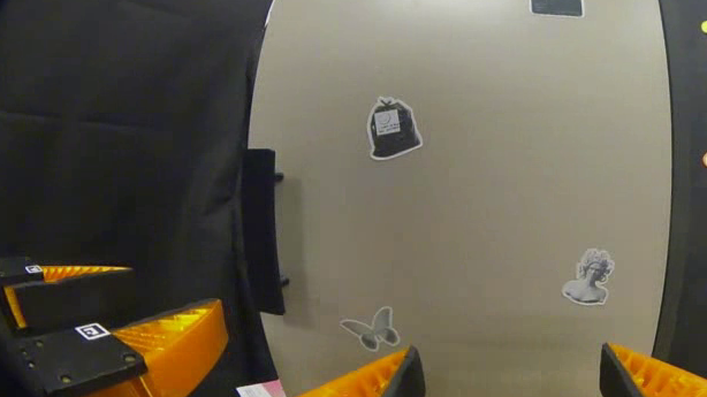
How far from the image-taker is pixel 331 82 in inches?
9.90

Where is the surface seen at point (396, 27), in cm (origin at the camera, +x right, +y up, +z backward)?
(2.1, 13.7, -23.5)

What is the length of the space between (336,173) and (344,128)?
1.35 inches

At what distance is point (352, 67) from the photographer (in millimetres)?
246

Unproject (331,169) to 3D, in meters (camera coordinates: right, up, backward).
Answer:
(-0.016, 0.022, -0.250)

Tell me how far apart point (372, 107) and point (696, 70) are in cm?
96.6

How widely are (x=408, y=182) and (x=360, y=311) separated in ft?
0.345

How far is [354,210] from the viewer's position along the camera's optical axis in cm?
24.4

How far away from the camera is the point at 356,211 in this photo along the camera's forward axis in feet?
0.800

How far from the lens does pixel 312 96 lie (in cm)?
25.6

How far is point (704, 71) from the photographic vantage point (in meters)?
0.567

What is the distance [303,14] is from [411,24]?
0.311ft

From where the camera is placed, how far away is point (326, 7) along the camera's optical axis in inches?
10.08

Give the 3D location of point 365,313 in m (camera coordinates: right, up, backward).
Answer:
(0.003, -0.089, -0.243)

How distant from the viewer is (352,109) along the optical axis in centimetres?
24.5

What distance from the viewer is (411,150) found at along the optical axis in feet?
0.756
